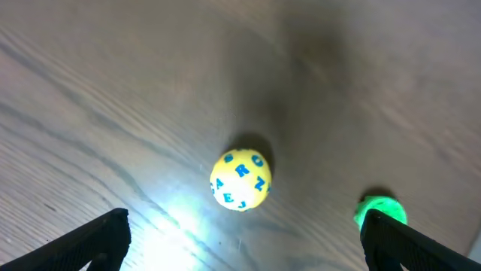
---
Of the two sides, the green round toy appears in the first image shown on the right.
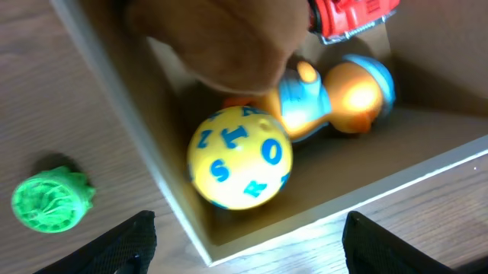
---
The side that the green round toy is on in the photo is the left.
